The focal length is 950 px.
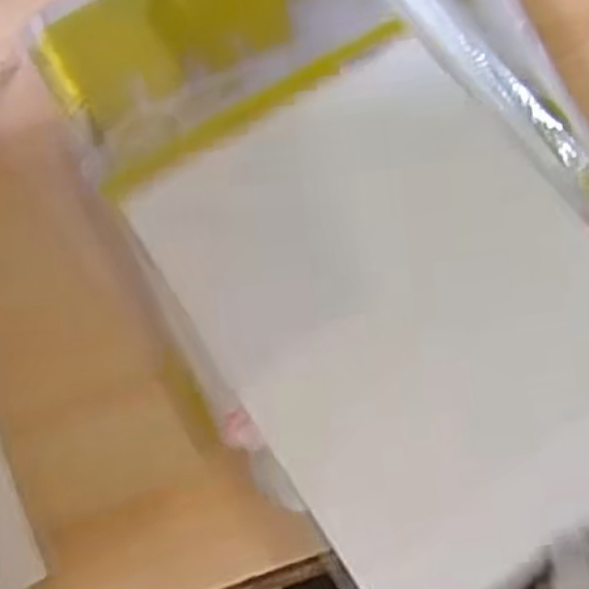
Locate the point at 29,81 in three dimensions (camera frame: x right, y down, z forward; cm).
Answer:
(-16.7, -13.6, 60.9)

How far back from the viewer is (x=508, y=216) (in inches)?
20.48

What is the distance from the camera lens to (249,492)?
0.498m

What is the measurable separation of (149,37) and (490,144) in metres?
0.231

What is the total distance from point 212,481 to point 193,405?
4.1 cm

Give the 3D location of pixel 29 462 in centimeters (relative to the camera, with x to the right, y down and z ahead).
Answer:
(-13.4, 8.4, 50.5)

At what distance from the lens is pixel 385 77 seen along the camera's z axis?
1.867ft

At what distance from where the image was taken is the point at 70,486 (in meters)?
0.503

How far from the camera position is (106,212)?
559mm

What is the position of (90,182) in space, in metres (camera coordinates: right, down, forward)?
(-0.119, -0.067, 0.569)

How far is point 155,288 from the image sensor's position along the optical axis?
53.5 cm

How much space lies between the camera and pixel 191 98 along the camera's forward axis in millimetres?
586

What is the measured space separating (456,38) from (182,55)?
0.173 metres

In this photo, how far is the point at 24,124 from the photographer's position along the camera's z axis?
595 mm

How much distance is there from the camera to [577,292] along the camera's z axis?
49.2 cm
